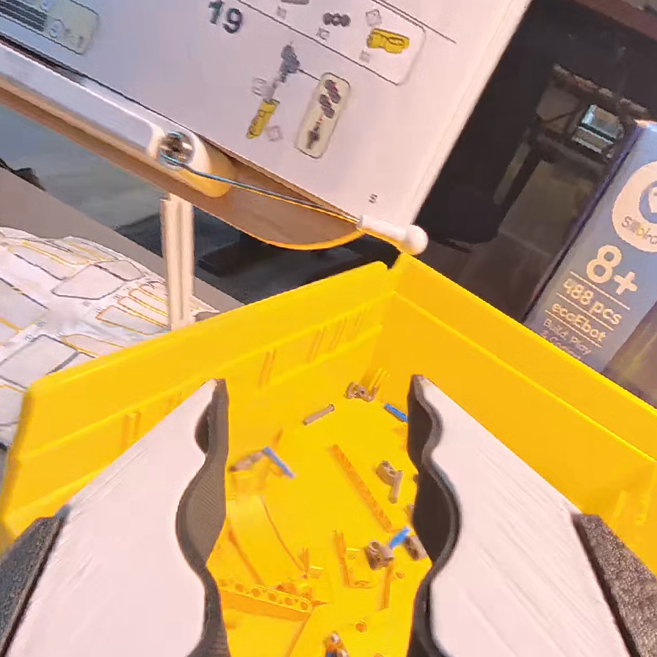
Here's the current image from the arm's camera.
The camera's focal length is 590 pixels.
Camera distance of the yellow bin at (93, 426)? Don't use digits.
twenty-one centimetres

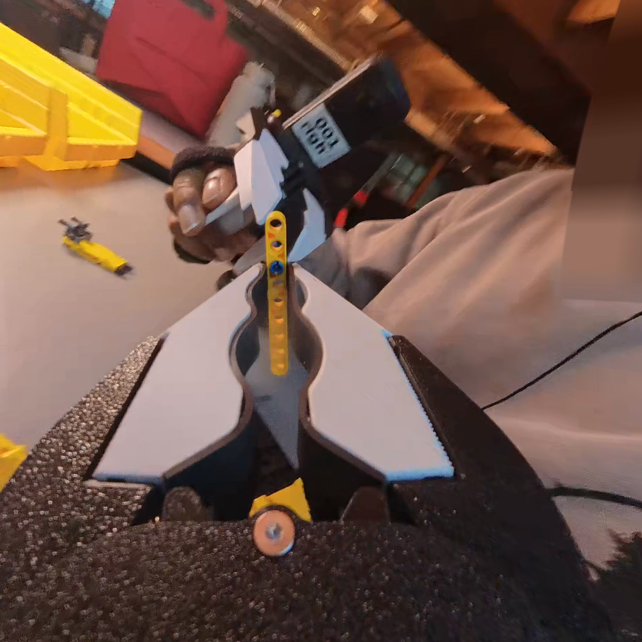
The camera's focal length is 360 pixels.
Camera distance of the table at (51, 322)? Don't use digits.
twenty-four centimetres

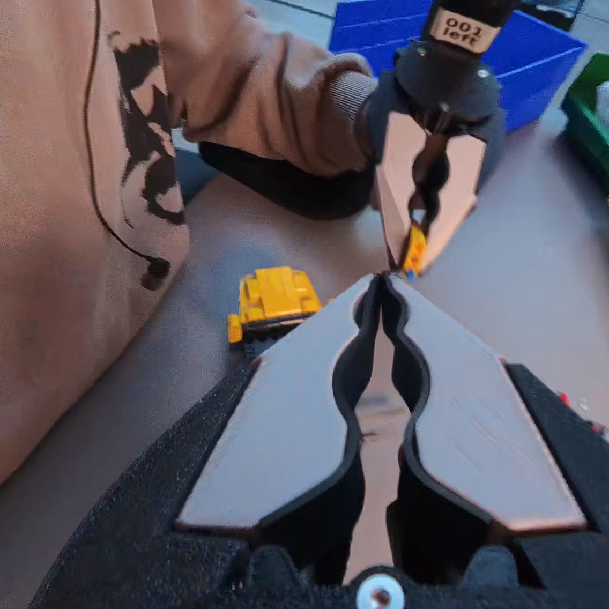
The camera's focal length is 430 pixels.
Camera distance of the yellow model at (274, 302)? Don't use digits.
thirty centimetres

